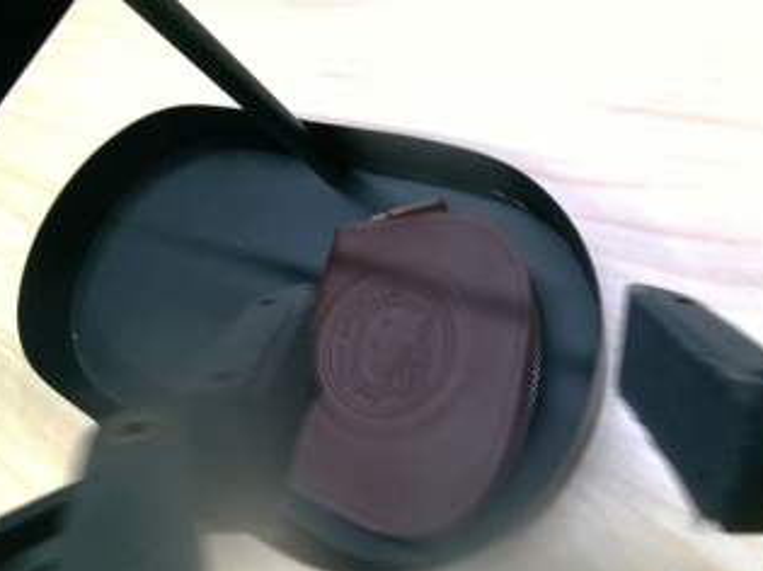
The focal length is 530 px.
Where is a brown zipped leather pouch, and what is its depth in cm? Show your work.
Pixel: (422, 364)
Edges: (397, 534), (446, 206)
Span in pixels = √((446 - 397)² + (534 - 206)²) = 332 px
Actual span ≈ 11.0 cm
Depth = focal length · actual span / span in pixels = 530 · 11.0 / 332 = 17.6 cm
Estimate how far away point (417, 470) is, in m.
0.162
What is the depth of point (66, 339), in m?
0.279
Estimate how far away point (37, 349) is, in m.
0.257
